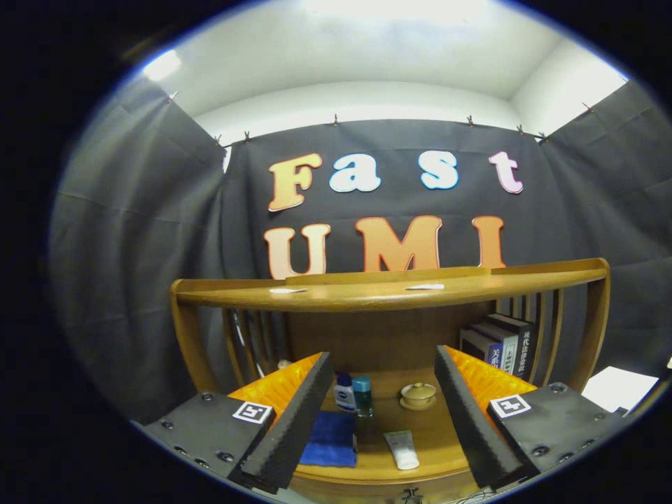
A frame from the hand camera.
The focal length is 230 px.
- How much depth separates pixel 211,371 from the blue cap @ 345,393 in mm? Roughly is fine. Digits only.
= 200
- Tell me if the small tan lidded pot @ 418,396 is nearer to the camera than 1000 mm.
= yes
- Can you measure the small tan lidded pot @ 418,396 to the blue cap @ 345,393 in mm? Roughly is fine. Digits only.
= 178
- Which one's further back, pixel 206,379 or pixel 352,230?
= pixel 352,230
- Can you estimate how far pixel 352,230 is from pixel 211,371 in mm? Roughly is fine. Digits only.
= 889
